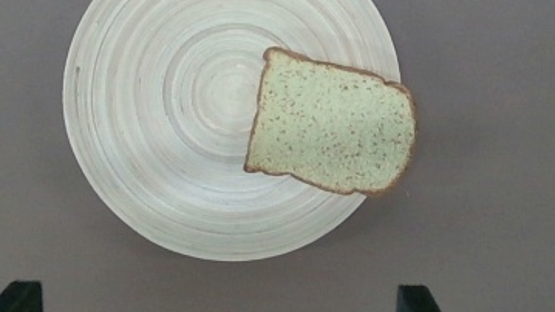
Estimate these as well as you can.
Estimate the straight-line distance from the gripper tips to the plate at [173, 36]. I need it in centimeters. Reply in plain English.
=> Close to 40.3 centimetres.
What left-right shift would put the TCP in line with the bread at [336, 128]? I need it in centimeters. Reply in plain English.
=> From here, 7.6 centimetres to the right.
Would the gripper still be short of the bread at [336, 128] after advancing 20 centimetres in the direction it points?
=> yes
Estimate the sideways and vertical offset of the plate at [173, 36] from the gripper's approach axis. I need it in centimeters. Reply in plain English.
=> Move the gripper 6.9 centimetres to the left and 5.9 centimetres up.
